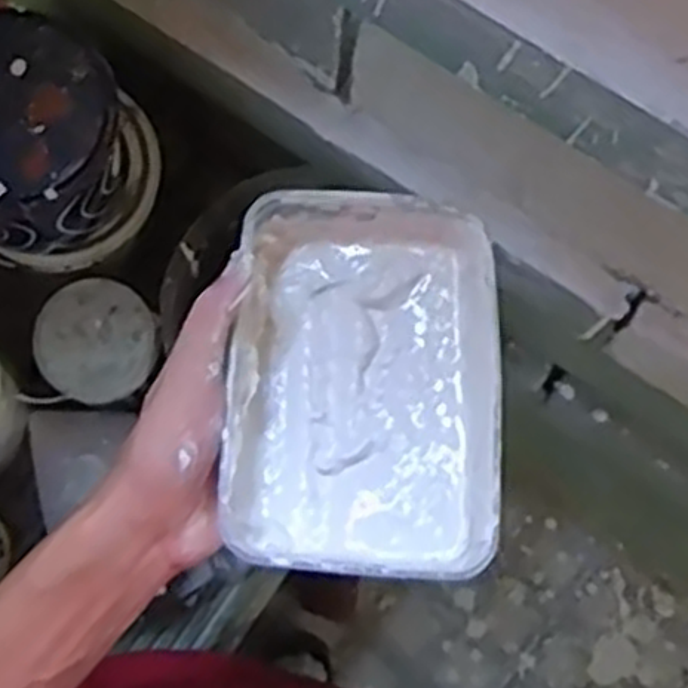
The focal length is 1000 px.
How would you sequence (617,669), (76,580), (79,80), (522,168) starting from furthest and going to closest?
(617,669), (522,168), (79,80), (76,580)

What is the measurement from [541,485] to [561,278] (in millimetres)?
768

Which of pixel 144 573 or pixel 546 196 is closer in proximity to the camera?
pixel 144 573

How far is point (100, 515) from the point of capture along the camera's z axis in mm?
409

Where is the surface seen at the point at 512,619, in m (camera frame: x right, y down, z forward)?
(0.239, 0.390, 1.506)

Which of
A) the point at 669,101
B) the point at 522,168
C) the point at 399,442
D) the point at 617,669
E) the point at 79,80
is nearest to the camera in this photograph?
the point at 399,442

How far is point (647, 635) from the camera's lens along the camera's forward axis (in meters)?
1.509

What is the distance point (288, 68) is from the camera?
2.711 feet

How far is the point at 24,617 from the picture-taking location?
412mm

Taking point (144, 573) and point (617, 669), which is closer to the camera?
point (144, 573)

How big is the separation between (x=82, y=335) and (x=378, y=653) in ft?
2.697

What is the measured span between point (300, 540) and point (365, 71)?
46.6 centimetres

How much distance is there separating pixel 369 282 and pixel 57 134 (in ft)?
1.060

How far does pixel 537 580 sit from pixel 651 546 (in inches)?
6.70

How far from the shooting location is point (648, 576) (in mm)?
1512

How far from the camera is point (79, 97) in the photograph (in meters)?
0.702

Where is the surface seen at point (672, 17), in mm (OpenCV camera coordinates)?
(168, -168, 510)

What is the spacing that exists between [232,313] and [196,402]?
43mm

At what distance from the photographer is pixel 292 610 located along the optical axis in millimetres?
1480

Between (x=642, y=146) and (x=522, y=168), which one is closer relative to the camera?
(x=642, y=146)

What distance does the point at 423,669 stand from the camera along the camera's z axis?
1.490 m

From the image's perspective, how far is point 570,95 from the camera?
0.561 m

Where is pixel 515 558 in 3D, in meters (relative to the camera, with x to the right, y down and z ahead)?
(0.247, 0.308, 1.520)
